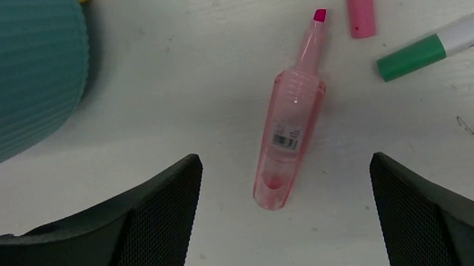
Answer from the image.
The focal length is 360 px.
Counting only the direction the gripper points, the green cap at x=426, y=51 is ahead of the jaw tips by 46 mm.
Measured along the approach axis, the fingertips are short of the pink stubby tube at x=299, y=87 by 45 mm.
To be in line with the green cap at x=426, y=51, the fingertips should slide 65 mm right.
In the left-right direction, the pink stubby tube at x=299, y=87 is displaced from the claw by 6 mm right.
